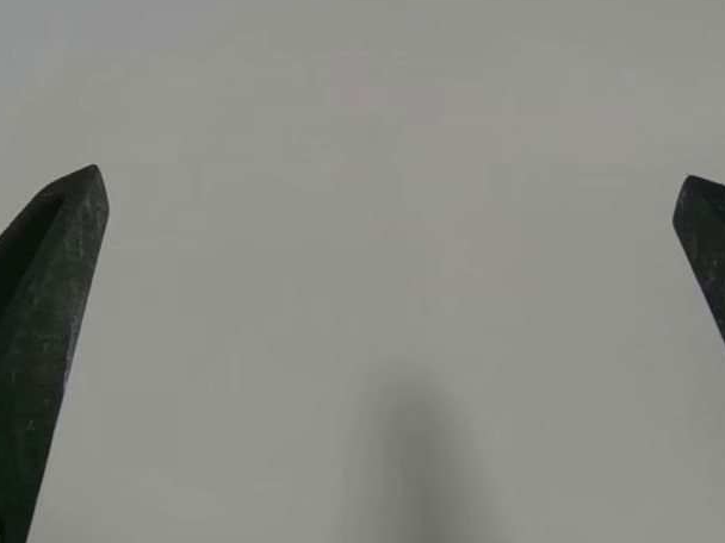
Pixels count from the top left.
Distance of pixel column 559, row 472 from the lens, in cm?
18.9 cm
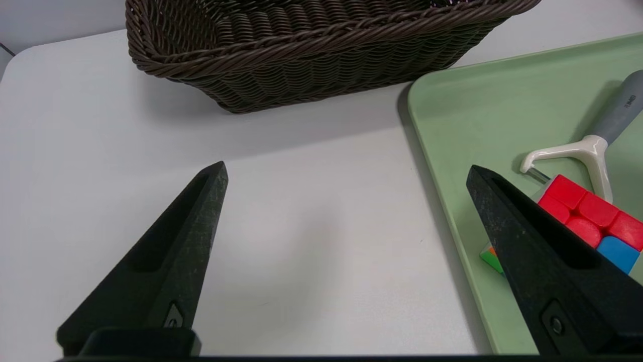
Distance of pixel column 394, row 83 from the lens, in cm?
31.2 cm
